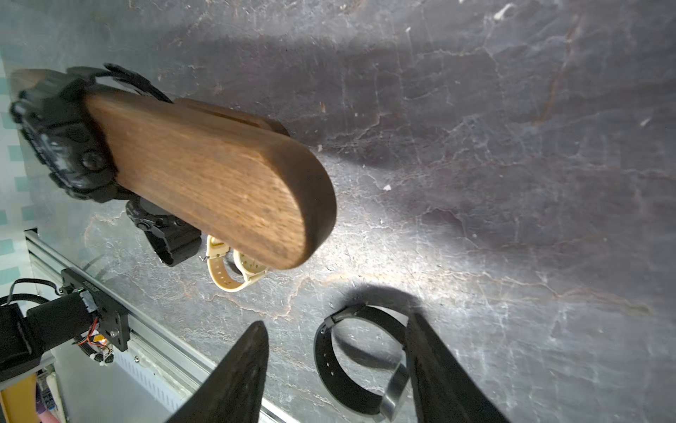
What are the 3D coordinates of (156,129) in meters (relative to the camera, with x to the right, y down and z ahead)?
(-0.076, -0.030, 0.102)

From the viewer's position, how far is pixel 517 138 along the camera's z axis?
117mm

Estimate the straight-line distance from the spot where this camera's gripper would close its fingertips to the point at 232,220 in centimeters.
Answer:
6.1

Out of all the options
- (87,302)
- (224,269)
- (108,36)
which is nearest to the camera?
(224,269)

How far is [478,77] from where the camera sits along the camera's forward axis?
0.120m

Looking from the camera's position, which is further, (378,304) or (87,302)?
(87,302)

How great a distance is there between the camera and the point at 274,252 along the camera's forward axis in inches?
3.64

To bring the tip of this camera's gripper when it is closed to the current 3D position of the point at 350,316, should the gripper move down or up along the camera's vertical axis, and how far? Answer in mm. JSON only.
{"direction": "down", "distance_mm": 21}

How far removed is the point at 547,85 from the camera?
110 mm

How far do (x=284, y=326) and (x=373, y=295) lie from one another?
94 millimetres

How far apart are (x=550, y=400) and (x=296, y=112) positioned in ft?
0.725

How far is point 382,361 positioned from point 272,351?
0.108 m

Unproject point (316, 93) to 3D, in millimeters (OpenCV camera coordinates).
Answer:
(-11, -70, 160)

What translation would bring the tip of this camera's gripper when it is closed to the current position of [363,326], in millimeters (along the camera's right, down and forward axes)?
(22, 33, 79)

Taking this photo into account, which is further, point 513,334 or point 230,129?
point 513,334

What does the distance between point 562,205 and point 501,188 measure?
0.026 meters

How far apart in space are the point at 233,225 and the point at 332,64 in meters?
0.114

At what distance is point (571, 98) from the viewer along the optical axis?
107 mm

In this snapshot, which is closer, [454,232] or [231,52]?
[454,232]

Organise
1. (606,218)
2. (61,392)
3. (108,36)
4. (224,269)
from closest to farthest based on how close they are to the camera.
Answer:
(606,218) → (224,269) → (108,36) → (61,392)

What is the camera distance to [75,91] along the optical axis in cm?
12.0

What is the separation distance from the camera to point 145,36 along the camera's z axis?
0.228 metres

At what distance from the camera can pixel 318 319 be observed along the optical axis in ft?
0.630

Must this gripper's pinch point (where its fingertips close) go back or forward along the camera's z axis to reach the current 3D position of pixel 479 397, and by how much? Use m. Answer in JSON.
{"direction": "back", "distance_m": 0.032}

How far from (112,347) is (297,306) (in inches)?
16.21

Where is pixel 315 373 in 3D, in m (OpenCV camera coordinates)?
(-0.014, 0.134, 0.203)

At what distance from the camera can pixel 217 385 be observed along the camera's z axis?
2.66 inches
